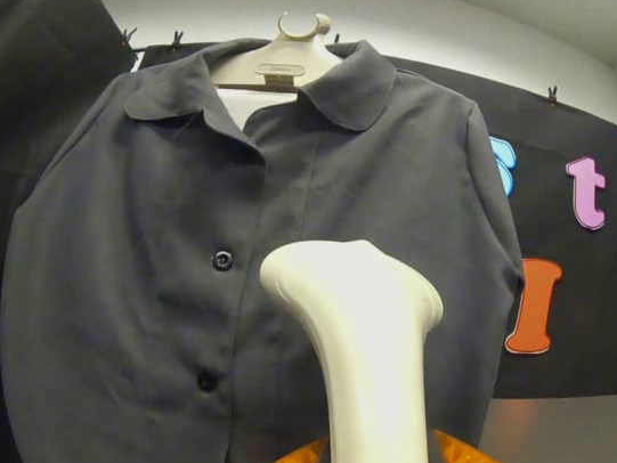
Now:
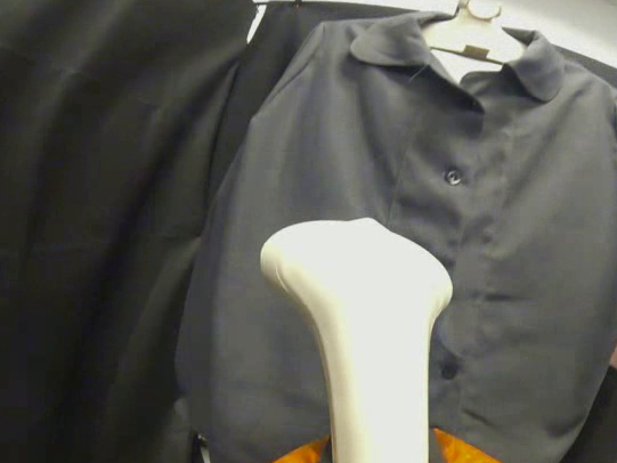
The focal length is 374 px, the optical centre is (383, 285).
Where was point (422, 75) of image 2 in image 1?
[192, 126]
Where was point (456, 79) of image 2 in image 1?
[238, 123]
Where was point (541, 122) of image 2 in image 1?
[349, 162]
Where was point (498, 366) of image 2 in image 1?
out of view
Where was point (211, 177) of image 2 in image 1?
hidden
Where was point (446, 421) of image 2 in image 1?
out of view
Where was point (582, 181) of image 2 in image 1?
[411, 236]
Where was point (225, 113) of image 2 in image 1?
hidden
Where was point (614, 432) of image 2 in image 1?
out of view
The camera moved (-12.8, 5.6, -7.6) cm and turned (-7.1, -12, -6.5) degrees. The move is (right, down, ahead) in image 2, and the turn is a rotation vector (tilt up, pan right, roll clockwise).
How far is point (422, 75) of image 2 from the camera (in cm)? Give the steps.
Same point in image 1: (192, 126)
Lens distortion: too large to triangulate
Depth ≈ 34.7 cm
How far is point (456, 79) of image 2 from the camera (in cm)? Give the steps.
Same point in image 1: (238, 123)
Lens distortion: too large to triangulate
Depth ≈ 35.4 cm
